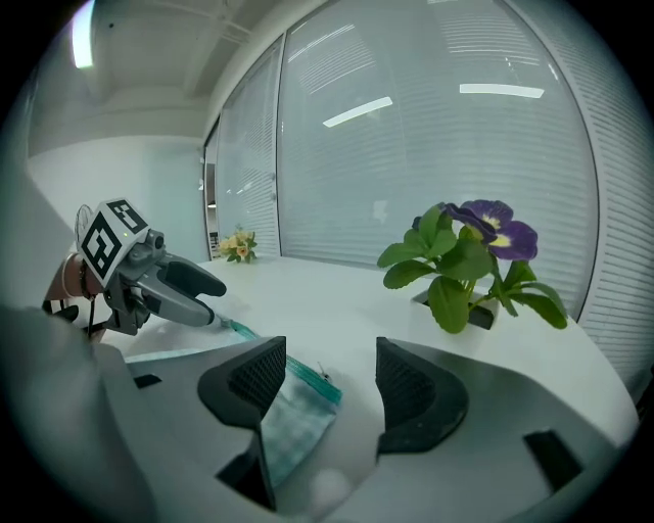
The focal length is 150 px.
**Question:** Which is more close to camera, the point at (451,143) or the point at (200,316)? Format: JSON
**Answer:** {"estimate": "point at (200,316)"}

**Question:** Am I right that the point at (422,236) is closer to the camera than the point at (338,180), or not? Format: JSON
**Answer:** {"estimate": true}

**Question:** depth from camera for the point at (334,363)
[cm] Format: JSON
**Answer:** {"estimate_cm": 13.9}

**Question:** What depth would a depth sensor at the camera report for the point at (189,321) in cm? Format: JSON
**Answer:** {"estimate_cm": 13.2}

